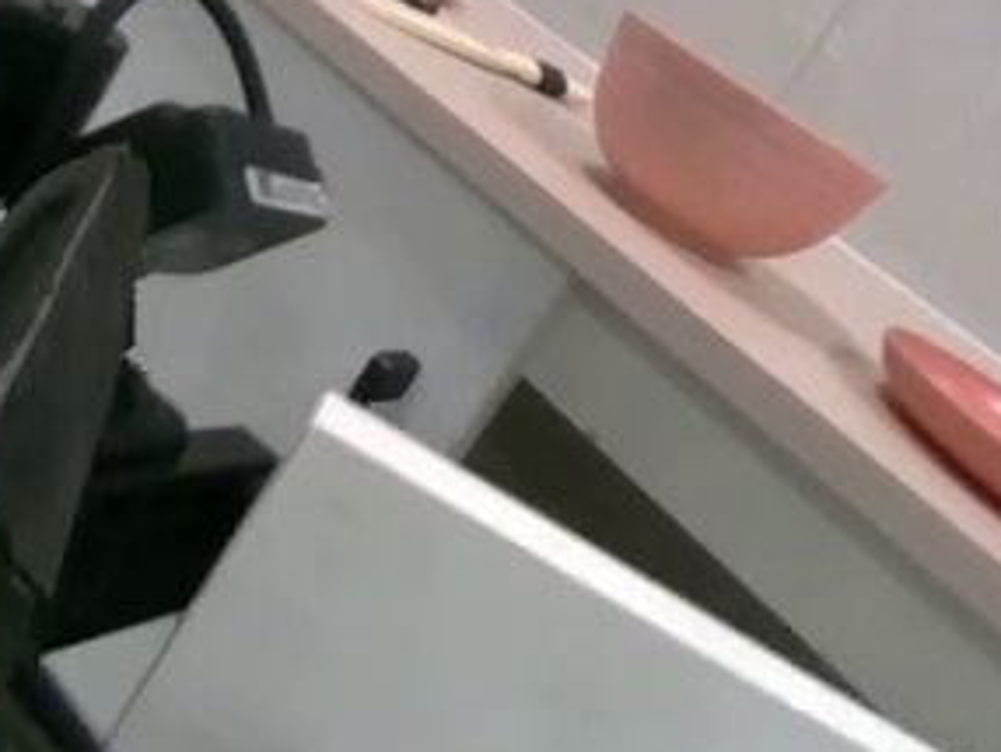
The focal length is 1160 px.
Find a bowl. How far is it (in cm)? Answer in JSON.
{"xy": [733, 180], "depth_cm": 47.6}
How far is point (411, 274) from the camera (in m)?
0.477
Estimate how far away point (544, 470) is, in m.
0.446
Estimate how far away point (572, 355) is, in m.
0.432
